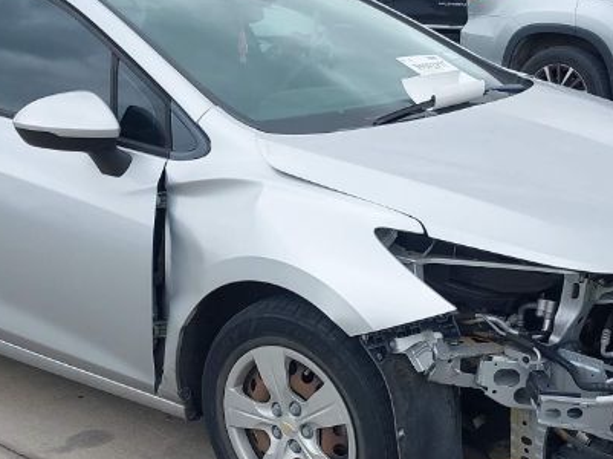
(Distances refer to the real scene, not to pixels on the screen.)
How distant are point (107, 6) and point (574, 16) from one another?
5.44 meters

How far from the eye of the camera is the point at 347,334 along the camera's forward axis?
3048 mm

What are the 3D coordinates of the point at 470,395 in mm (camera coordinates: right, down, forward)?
(459, 466, 3300)

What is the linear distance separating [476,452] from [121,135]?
143 cm

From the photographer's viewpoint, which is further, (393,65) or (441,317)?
(393,65)

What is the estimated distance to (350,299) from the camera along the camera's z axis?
3.02 metres

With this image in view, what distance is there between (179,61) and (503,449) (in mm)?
1527

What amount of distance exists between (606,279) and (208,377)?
1173 mm

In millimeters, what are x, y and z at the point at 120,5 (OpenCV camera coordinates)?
(-612, -735, 3850)

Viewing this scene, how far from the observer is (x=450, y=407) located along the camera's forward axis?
3.11 metres

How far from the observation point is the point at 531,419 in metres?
3.05

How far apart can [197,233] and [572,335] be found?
1.10m

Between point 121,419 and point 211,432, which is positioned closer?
point 211,432

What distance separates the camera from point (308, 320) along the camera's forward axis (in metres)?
3.14

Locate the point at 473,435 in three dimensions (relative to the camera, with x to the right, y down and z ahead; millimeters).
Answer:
(472, 583, 3330)

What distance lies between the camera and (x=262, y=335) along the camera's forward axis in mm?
3242

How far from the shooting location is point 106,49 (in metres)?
3.74

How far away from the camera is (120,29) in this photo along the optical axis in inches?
147

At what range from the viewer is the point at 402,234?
3.14 m

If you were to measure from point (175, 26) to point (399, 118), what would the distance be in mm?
794

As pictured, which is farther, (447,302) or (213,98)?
(213,98)

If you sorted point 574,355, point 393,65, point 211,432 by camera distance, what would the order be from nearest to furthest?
point 574,355, point 211,432, point 393,65

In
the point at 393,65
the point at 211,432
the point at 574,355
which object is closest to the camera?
the point at 574,355
